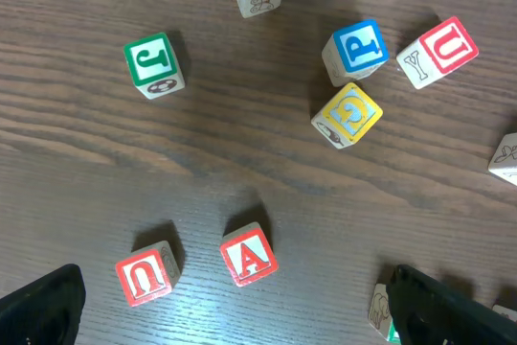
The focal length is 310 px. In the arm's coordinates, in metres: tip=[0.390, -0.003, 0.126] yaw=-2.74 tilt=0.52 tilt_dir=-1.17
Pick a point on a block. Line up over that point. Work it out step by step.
Block: at (246, 256)
Spot straight below the gripper: (231, 234)
Gap right in the picture ≈ 0.010 m
Gap up in the picture ≈ -0.013 m
Picture right, in the arm's axes = (cos(yaw), sin(yaw)) = (cos(-2.74), sin(-2.74)) = (-0.920, -0.391)
Picture up, in the arm's axes = (-sin(yaw), cos(yaw)) = (0.391, -0.920)
Move = gap right × picture right + gap up × picture up = 0.010 × (-0.920, -0.391) + (-0.013) × (0.391, -0.920) = (-0.014, 0.008) m
Goal = tip + move = (0.390, -0.003) + (-0.014, 0.008) = (0.376, 0.005) m
Distance to move = √((-0.014)² + 0.008²) = 0.016 m
Lined up already (within 0.02 m)? 0.016 < 0.02, so yes
